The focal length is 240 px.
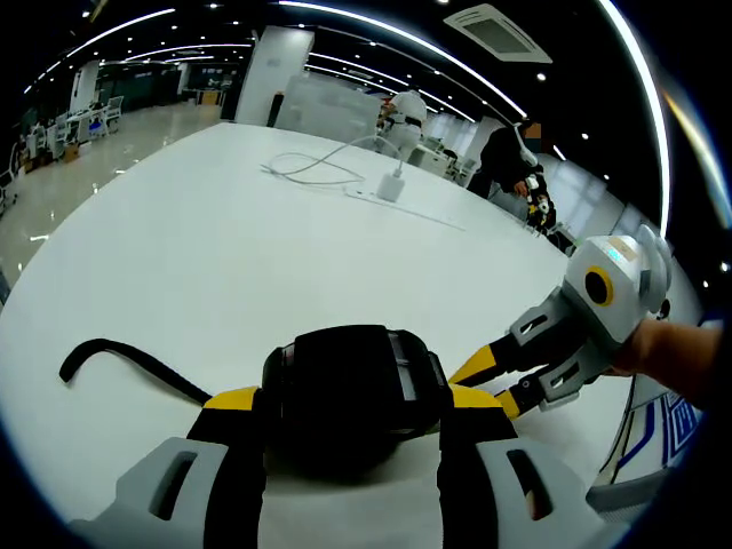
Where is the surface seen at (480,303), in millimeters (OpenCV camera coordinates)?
(169, 36, 307)

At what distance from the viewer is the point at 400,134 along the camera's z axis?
2308mm

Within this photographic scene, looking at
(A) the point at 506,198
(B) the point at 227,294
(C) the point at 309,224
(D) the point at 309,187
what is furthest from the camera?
(A) the point at 506,198

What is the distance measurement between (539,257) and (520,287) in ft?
1.478

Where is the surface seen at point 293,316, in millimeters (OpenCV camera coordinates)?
(-54, 31, 191)

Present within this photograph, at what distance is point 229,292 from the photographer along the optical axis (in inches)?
7.22

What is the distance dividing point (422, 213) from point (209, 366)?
479 mm

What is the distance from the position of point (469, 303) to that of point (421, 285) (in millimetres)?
76

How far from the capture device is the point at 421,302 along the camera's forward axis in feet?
0.863

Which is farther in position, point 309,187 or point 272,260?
point 309,187

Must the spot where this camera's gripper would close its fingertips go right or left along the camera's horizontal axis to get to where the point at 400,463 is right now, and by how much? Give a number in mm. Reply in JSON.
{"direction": "right", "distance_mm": 24}

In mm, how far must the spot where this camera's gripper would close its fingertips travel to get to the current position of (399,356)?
40

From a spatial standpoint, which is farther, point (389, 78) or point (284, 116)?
point (389, 78)

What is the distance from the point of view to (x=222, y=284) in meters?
0.187

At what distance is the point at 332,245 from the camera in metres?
0.287

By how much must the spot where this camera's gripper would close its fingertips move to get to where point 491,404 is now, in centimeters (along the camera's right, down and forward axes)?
(5.2, -0.5, -3.4)

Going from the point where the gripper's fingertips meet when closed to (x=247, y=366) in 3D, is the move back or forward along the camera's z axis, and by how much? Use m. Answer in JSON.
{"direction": "forward", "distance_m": 0.029}

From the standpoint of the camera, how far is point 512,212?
4.004 feet

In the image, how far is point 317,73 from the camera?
4494 mm

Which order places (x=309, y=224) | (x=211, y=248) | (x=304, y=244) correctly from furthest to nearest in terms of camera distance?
(x=309, y=224), (x=304, y=244), (x=211, y=248)

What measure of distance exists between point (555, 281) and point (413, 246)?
59.1cm

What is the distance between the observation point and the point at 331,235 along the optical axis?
0.304 metres

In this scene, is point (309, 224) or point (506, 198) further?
point (506, 198)

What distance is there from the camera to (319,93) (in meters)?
0.809

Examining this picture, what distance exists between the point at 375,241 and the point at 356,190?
18.3 centimetres

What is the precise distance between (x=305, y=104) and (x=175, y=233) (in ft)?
3.025

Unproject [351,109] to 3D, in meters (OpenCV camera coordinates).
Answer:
(-0.037, -0.750, 0.888)
